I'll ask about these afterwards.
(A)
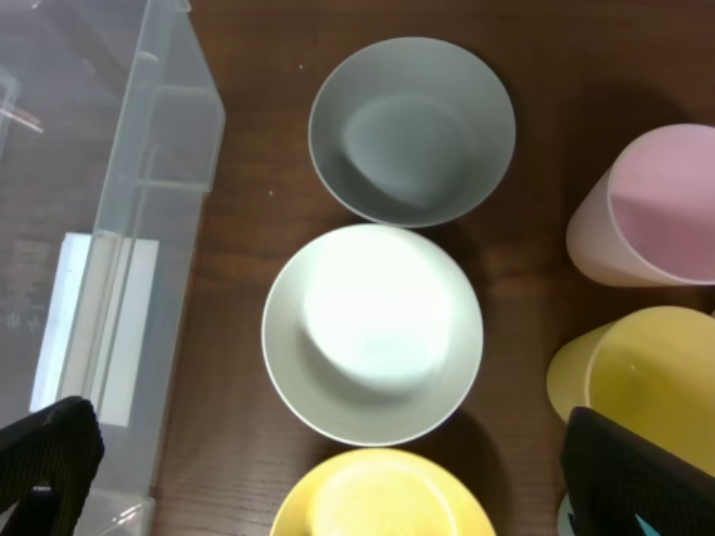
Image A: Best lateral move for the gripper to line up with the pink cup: right.
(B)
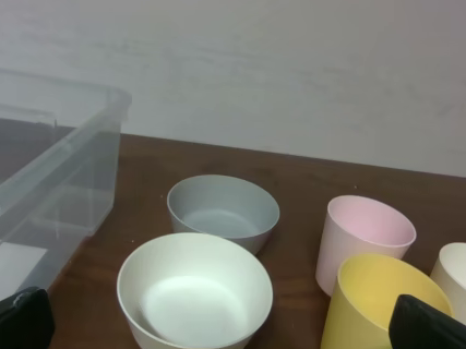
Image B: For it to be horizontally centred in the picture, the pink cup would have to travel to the left.
